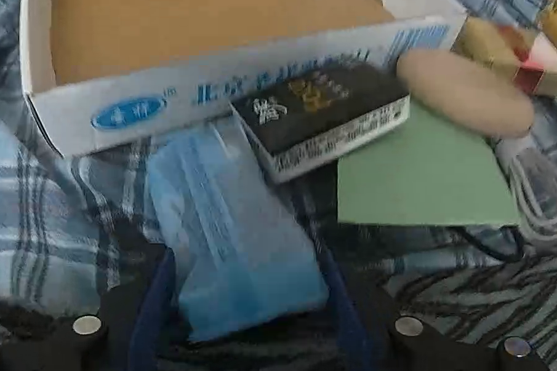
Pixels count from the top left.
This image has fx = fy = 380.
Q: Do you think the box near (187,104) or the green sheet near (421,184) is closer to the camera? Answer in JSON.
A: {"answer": "green sheet"}
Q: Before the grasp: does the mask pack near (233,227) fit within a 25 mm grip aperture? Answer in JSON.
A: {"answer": false}
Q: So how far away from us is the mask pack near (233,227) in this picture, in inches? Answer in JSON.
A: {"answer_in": 4.2}
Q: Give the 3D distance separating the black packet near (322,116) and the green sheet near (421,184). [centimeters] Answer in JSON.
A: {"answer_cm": 4.4}
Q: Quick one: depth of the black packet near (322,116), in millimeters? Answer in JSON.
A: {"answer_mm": 135}
